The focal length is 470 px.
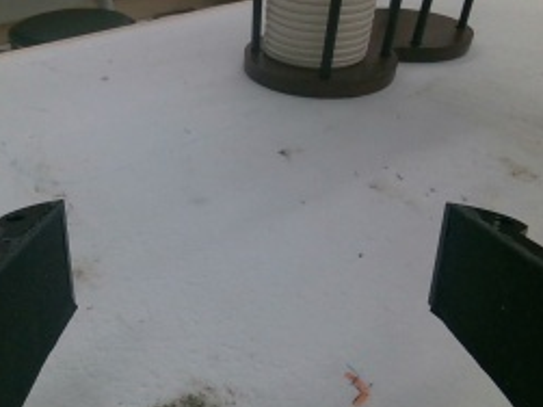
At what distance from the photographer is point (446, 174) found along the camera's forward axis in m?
0.246

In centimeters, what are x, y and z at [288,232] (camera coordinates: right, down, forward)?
(0.7, 1.2, 20.0)

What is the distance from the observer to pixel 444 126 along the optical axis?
28.8 cm

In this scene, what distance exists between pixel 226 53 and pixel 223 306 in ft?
0.864

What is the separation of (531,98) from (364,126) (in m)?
0.125

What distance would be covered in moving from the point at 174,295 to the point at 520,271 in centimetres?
11.6

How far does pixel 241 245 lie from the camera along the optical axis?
0.191 m

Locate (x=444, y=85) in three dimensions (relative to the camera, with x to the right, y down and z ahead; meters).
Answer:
(0.116, -0.080, 0.341)

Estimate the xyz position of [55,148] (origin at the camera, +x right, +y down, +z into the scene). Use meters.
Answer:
(-0.117, -0.030, 0.243)

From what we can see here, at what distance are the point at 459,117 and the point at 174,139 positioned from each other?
171 mm

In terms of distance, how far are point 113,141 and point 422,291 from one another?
0.569ft

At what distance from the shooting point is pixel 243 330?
6.17 inches

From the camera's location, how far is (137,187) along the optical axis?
0.718 ft

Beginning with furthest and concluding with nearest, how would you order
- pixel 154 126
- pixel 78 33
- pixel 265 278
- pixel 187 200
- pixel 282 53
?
pixel 78 33 > pixel 282 53 > pixel 154 126 > pixel 187 200 > pixel 265 278

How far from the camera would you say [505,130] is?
289 mm

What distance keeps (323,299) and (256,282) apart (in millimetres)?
25

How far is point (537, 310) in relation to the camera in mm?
77

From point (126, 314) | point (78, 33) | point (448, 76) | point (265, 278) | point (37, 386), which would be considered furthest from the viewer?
point (78, 33)

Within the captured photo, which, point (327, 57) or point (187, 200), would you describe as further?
point (327, 57)

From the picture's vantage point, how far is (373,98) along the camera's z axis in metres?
0.315

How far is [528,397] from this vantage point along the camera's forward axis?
0.078m

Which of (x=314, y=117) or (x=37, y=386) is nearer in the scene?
(x=37, y=386)

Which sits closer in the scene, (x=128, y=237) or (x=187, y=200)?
(x=128, y=237)
